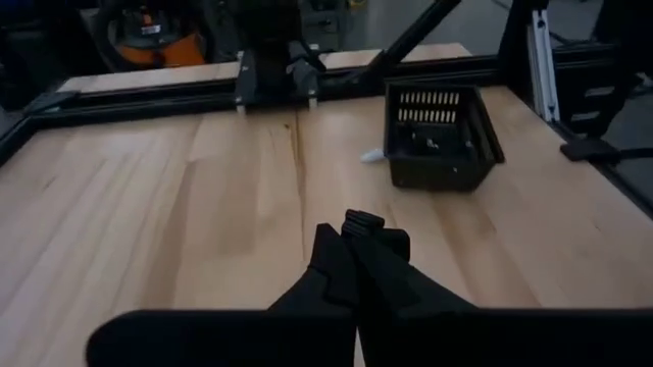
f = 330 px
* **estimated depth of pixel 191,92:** 52 cm.
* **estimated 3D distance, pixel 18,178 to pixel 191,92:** 25 cm.
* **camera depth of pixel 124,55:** 202 cm.
